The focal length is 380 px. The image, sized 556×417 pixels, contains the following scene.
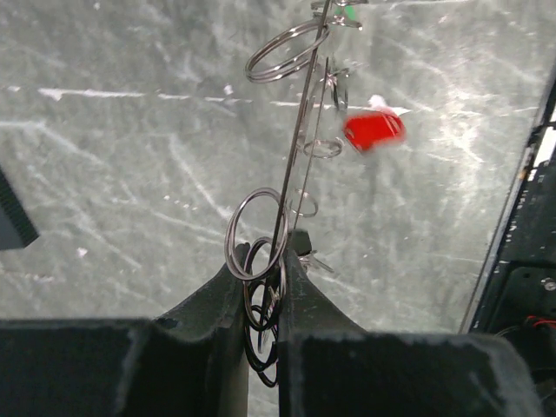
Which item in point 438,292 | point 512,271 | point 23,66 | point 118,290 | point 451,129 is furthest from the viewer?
point 118,290

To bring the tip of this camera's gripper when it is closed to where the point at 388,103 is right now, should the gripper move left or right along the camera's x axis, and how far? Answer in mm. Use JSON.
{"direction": "right", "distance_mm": 95}

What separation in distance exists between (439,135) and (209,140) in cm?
20.2

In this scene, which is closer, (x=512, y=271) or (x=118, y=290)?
(x=512, y=271)

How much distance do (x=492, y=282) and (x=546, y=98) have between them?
7.31 inches

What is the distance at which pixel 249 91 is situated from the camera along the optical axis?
32.0 cm

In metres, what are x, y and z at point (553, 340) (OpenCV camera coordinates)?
(0.283, 0.136, 0.374)

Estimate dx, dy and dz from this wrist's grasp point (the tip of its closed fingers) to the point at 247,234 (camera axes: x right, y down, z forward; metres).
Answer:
(-0.028, 0.009, 0.241)

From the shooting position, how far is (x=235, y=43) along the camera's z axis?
0.994ft

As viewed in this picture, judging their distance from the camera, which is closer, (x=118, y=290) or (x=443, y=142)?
(x=443, y=142)

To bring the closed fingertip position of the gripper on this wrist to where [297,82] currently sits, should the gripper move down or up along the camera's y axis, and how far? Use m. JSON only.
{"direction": "up", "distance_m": 0.122}

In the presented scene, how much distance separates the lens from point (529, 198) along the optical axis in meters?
0.33

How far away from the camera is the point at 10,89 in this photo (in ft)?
1.14

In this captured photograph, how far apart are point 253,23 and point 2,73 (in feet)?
0.77

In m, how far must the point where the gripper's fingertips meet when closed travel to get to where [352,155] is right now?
0.21

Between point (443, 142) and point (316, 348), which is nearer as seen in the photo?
point (316, 348)

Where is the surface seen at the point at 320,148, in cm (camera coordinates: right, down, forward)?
(3.8, -5.4, 33.6)

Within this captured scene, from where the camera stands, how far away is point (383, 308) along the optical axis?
16.30 inches

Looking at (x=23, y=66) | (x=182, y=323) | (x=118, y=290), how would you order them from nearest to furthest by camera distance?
(x=182, y=323) < (x=23, y=66) < (x=118, y=290)

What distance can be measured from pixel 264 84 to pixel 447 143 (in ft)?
0.54

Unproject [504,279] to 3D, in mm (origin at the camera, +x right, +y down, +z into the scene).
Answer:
(228, 71, 370)

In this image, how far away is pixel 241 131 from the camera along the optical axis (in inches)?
13.29

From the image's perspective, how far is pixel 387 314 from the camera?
0.42m

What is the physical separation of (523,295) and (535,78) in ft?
0.71

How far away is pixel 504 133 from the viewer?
0.31 meters

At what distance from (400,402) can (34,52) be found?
0.40m

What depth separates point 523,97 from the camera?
0.29 m
